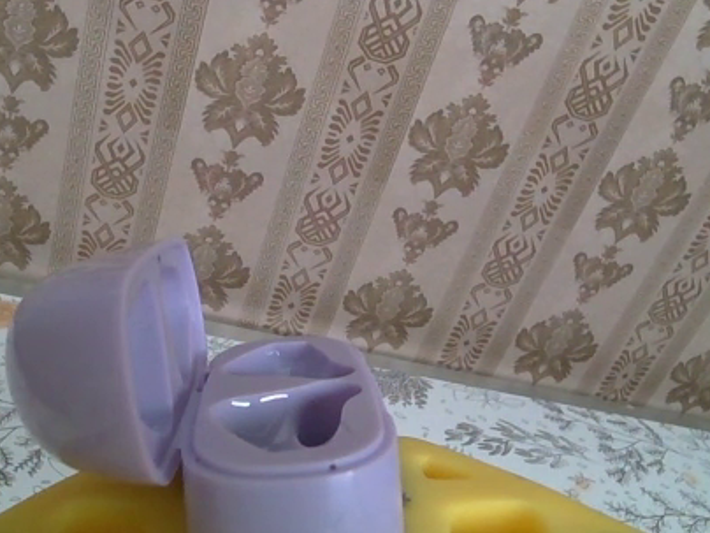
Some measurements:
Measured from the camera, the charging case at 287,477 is 5.9 centimeters away.
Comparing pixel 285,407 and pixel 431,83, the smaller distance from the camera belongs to pixel 285,407.
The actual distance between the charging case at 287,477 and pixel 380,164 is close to 40.8 centimeters.
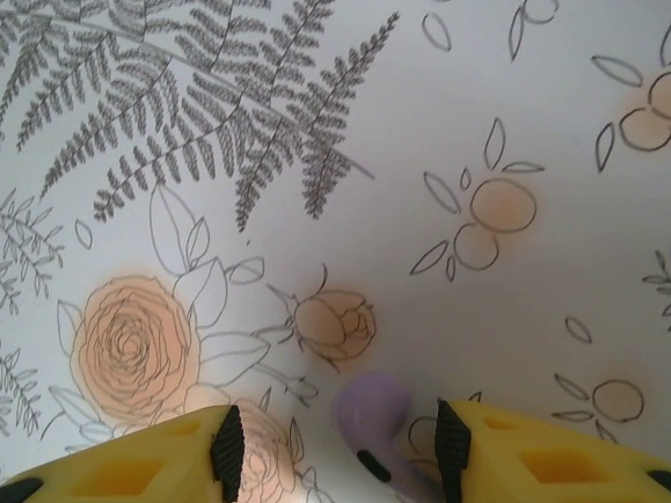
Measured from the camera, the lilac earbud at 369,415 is 9.9 centimeters away.
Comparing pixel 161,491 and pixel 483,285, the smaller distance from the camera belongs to pixel 161,491.
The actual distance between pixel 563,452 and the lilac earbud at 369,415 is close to 4.1 centimeters.
